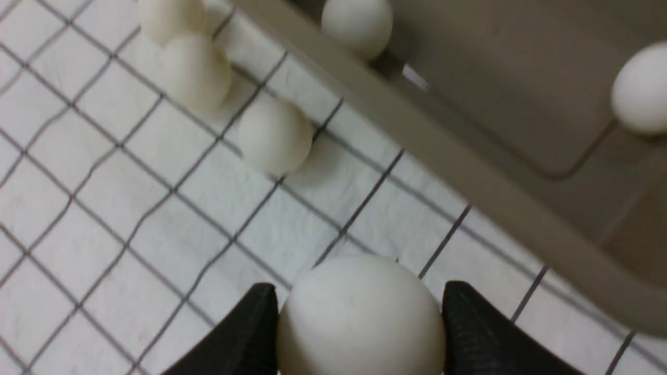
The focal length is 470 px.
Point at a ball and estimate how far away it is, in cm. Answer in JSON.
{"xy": [362, 326], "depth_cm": 9.5}
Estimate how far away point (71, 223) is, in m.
0.276
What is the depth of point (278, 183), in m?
0.270
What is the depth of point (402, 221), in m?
0.256
